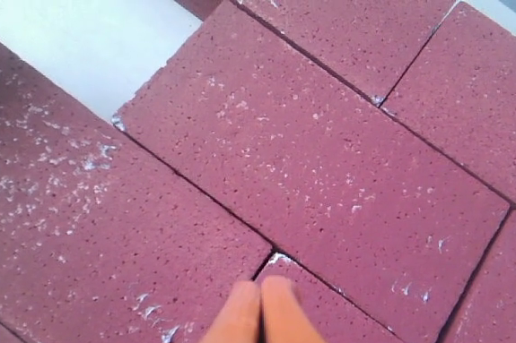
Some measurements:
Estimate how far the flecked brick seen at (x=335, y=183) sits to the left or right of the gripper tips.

right 4.7 centimeters

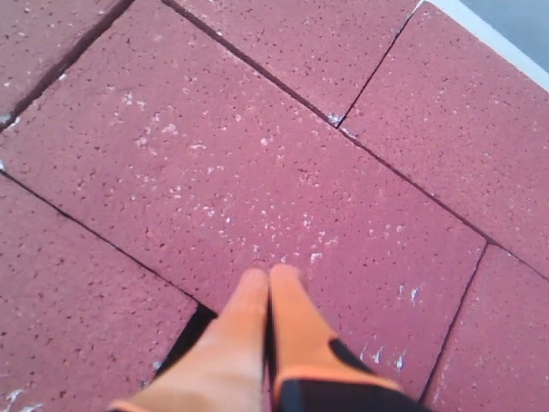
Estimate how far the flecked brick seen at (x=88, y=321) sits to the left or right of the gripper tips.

left 7.8 centimeters

